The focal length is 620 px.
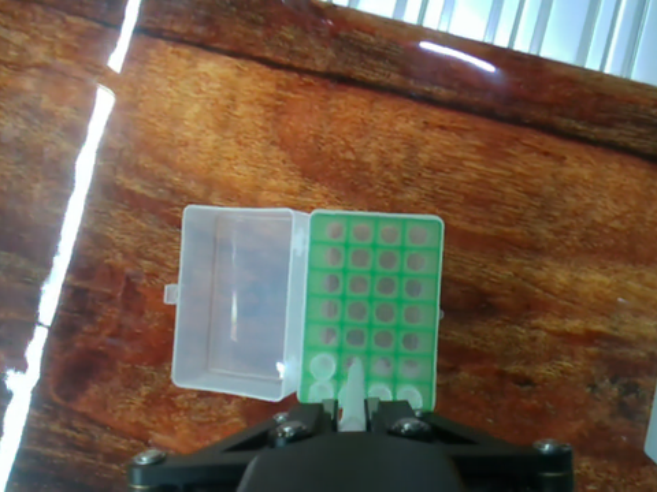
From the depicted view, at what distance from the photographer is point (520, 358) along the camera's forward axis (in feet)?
1.694

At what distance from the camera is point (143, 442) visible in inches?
21.07

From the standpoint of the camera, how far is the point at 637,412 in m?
0.510

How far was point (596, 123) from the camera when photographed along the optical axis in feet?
1.683

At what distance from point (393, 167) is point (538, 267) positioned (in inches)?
5.88

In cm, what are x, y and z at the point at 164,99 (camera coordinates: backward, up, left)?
(-53.4, 12.5, 13.9)

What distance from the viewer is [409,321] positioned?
386 millimetres

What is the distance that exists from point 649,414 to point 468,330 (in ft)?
0.547

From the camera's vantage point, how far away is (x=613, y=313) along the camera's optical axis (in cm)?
51.2

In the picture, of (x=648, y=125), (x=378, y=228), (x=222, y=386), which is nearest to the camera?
(x=378, y=228)

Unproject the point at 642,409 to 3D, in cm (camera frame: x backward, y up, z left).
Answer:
(-51.0, -13.7, -26.4)

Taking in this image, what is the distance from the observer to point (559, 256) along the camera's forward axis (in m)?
0.515

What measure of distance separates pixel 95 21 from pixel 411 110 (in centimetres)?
27.9

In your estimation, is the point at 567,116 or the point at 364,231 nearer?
the point at 364,231

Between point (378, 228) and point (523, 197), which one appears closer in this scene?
point (378, 228)

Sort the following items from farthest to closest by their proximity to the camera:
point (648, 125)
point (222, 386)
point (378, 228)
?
point (648, 125)
point (222, 386)
point (378, 228)

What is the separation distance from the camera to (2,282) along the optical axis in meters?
0.542

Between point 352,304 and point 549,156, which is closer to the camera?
point 352,304

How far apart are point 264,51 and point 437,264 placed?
0.260m

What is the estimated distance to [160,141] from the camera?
53.4cm

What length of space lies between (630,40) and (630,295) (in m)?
0.217

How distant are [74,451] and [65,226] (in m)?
0.191

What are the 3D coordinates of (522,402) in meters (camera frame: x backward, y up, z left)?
(-0.516, -0.132, -0.163)
